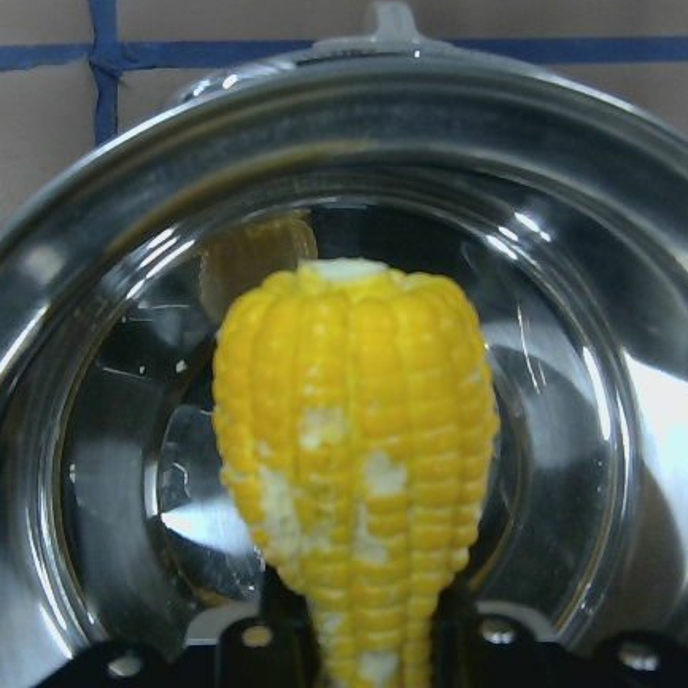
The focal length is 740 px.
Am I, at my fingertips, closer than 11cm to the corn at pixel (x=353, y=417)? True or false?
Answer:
true
